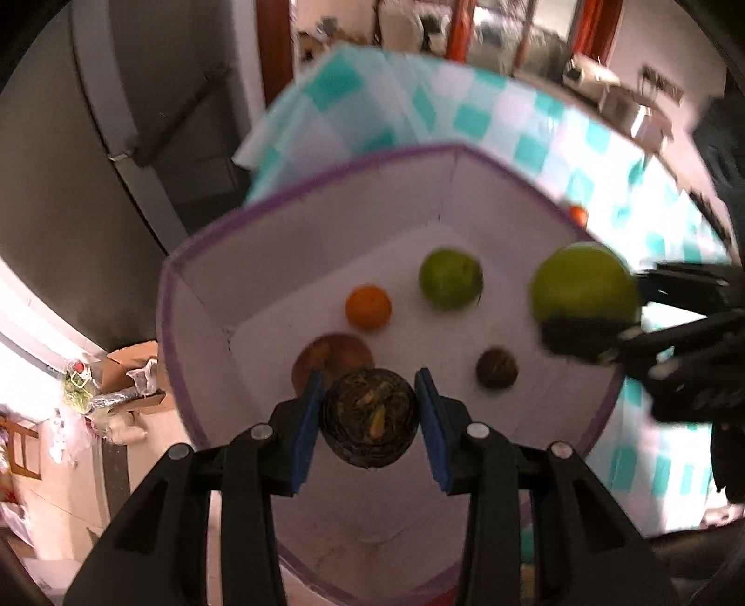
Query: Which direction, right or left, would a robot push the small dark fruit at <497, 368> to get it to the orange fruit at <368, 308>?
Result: left
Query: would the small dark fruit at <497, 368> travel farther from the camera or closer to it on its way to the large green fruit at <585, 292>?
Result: closer
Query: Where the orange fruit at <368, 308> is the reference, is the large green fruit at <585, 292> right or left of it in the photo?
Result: right
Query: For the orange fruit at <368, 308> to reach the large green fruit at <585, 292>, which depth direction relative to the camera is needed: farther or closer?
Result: closer
